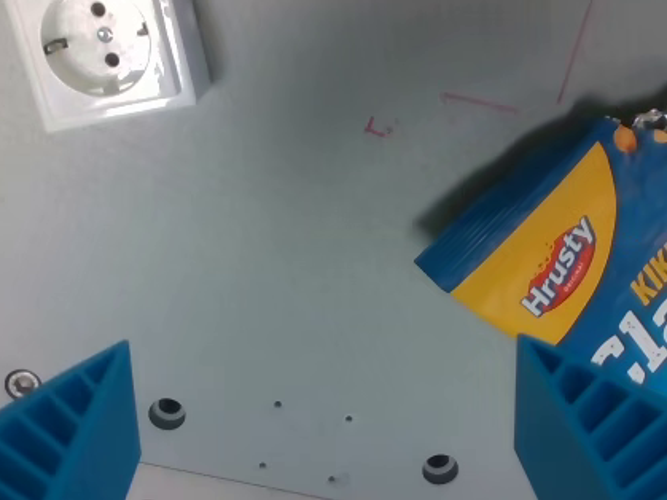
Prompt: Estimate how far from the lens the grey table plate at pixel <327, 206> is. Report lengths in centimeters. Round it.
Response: 44 cm

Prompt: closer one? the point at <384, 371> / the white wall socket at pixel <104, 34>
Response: the white wall socket at pixel <104, 34>

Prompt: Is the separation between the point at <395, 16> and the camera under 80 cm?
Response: yes

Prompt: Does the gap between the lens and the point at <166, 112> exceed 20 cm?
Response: yes

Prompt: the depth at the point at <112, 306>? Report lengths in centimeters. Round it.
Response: 46 cm

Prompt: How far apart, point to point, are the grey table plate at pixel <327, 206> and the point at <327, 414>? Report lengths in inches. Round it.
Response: 4 in

